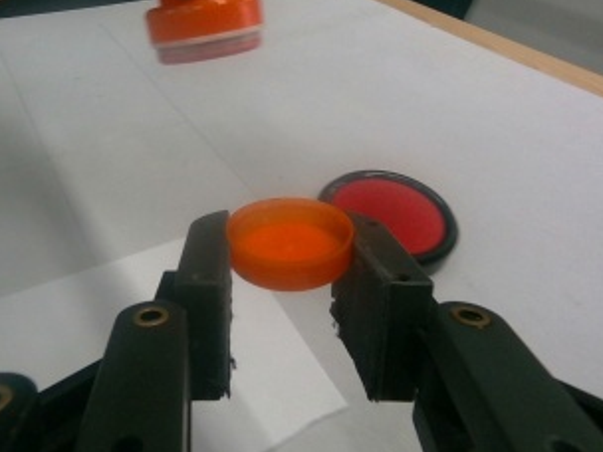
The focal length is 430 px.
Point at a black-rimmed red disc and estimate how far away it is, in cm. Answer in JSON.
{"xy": [381, 195], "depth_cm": 22.3}
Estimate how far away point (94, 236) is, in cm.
21.2
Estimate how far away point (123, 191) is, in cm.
23.7
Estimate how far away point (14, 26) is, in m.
0.391
